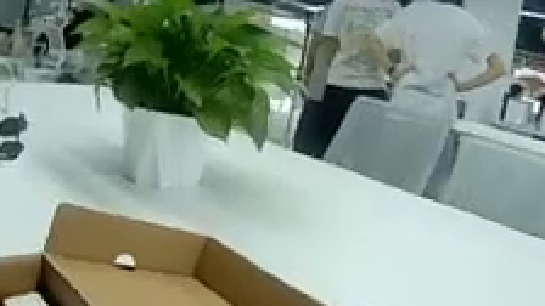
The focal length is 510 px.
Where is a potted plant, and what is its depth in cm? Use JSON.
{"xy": [193, 69], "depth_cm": 77.3}
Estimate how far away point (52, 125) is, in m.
1.134
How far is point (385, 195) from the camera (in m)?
1.098
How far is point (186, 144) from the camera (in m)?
0.821
